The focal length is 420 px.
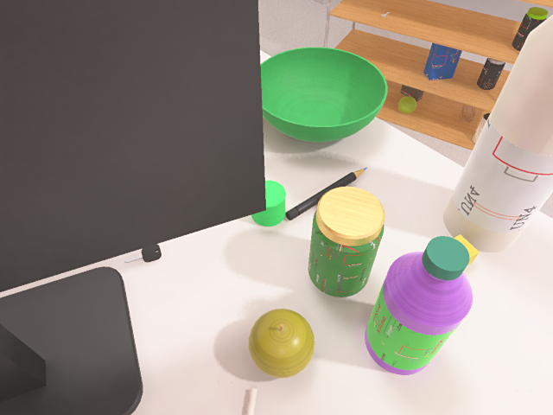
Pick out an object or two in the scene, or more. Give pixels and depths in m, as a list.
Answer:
- cylinder (273, 205): 0.489 m
- marker (316, 196): 0.533 m
- key (147, 254): 0.489 m
- jar (345, 240): 0.374 m

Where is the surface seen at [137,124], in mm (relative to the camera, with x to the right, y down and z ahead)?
(-84, -50, 254)

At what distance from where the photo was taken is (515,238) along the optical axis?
1.571ft

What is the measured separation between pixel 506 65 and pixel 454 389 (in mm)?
2226

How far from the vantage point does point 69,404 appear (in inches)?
14.92

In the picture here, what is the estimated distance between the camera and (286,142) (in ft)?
2.024

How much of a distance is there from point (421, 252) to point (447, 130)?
165.5cm

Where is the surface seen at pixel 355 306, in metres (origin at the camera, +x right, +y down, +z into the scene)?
(0.085, 0.107, 0.449)

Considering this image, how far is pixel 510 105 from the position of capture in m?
0.373

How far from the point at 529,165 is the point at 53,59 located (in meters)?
0.390

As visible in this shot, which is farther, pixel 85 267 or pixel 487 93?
pixel 487 93

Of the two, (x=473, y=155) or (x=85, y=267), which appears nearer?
(x=473, y=155)

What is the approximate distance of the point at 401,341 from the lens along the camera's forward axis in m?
0.352

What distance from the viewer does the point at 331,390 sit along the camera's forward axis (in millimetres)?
395

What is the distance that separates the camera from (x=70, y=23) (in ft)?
0.654

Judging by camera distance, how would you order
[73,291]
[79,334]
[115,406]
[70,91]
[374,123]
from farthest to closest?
[374,123] → [73,291] → [79,334] → [115,406] → [70,91]

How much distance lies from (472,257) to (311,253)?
0.607 feet

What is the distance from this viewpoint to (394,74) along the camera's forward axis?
1.743 meters
